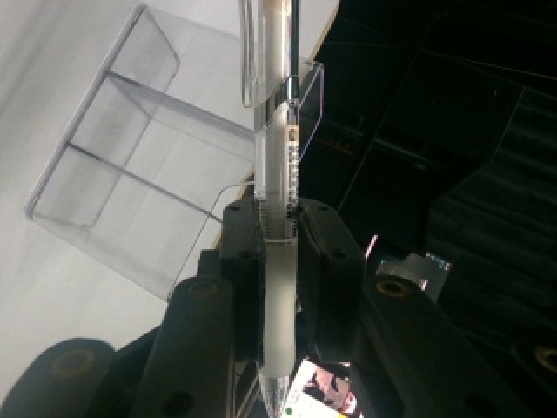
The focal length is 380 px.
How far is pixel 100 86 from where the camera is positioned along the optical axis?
0.597 ft

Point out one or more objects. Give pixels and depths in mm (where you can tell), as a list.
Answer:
- pen (275, 175): 82 mm
- organizer (127, 164)

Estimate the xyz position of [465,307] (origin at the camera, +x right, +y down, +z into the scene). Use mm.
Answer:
(1696, 899, 3616)

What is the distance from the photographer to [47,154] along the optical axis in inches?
6.81

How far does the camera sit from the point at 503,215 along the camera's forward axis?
146.13 inches

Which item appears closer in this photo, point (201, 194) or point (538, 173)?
point (201, 194)

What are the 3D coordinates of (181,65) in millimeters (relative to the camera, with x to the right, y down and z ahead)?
(-47, -70, 179)

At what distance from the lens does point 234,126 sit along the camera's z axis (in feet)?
0.555

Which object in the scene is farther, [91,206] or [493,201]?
[493,201]

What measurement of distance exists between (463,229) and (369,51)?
2243 millimetres

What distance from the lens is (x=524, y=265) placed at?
369.0 cm

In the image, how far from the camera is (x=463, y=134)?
207.3 cm

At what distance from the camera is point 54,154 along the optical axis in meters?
0.177

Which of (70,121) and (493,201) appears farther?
(493,201)

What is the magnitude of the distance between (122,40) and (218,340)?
18.1 centimetres

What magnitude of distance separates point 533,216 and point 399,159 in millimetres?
1803

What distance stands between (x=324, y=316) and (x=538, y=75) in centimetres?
262.4

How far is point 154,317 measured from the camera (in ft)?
1.302
